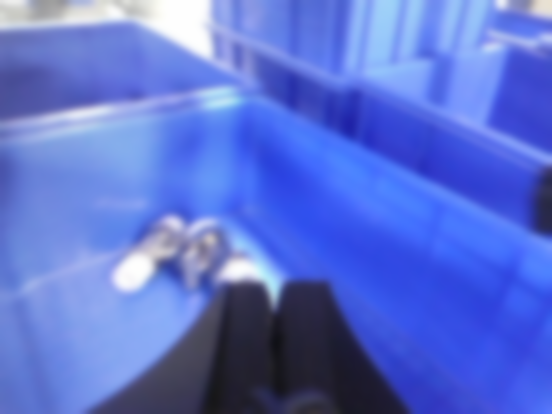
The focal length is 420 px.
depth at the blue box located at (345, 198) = 41.2 cm.
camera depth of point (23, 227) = 39.3 cm.
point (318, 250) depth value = 47.0 cm.
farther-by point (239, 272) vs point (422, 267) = 5.4 cm.
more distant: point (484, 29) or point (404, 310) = Point (484, 29).
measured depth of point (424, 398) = 33.9 cm.
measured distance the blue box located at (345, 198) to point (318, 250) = 8.5 cm.
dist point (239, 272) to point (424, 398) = 18.7 cm.
